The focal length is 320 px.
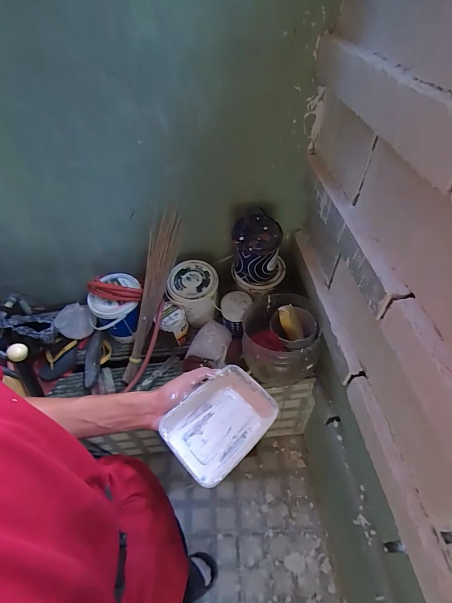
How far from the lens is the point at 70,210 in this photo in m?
0.992

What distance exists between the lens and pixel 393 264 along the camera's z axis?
609mm

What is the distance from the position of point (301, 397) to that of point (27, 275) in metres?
1.084

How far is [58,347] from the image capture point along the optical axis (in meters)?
1.118

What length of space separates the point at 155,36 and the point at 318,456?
1.503 meters

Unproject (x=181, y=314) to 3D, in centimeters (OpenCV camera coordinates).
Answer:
(-14.9, 4.4, 105.2)

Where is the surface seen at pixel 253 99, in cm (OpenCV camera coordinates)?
(7.6, -56.9, 89.1)

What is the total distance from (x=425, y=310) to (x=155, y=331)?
0.781 metres

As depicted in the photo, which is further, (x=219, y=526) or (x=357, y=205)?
(x=219, y=526)

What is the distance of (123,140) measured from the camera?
33.28 inches

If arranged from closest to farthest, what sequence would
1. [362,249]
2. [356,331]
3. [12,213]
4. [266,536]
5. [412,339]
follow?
[412,339] < [362,249] < [356,331] < [12,213] < [266,536]

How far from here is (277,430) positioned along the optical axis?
1.364m

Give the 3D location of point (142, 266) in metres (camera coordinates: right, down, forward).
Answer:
(-0.290, -0.123, 1.101)

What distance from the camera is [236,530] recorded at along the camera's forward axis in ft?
4.018

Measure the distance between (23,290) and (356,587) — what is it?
1.573 m

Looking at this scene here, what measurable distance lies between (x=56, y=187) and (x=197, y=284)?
0.514 m

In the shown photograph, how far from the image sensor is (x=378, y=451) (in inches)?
26.78

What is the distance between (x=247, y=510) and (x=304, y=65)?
4.859ft

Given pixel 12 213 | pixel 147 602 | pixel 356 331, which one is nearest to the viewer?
pixel 147 602

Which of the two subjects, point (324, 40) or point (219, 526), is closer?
point (324, 40)

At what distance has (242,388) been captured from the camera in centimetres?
53.5

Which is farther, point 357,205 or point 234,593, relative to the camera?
point 234,593

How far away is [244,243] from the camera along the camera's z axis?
0.918 m
